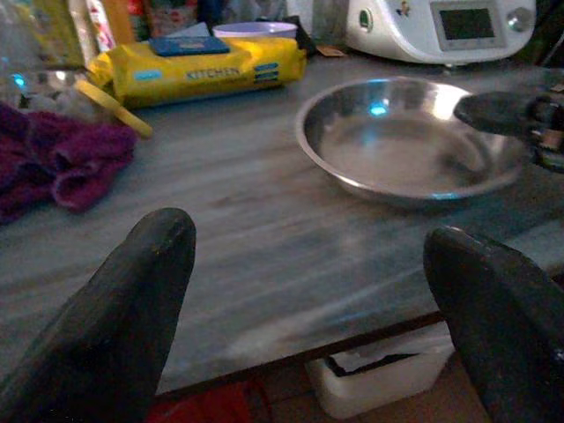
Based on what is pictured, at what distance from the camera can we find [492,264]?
7.5 cm

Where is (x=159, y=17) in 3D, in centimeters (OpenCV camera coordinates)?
(-18.7, -28.6, 52.9)

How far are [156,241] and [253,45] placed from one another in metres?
0.406

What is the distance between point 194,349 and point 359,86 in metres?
0.248

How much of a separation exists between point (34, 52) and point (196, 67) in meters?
0.339

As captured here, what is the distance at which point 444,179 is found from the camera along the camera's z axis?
0.851ft

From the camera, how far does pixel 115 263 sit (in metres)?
0.070

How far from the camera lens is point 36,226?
0.735ft

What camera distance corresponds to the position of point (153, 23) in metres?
0.531

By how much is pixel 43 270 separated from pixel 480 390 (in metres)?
0.207

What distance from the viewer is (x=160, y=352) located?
3.08 inches

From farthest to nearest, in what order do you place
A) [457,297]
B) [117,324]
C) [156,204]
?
1. [156,204]
2. [457,297]
3. [117,324]

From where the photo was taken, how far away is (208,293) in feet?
0.577

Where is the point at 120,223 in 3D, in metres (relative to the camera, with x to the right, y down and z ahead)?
(-0.104, 0.008, 0.225)

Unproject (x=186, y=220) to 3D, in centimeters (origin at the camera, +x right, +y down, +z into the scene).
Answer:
(-2.6, 0.3, 9.3)

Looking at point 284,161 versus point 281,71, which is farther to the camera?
point 281,71

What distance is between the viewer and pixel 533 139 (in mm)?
227

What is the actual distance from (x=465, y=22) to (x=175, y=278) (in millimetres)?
622

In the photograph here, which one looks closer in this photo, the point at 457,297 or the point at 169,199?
the point at 457,297

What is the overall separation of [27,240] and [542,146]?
31.9 centimetres

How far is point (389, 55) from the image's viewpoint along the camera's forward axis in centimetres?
57.4

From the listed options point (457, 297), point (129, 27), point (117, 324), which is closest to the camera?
point (117, 324)
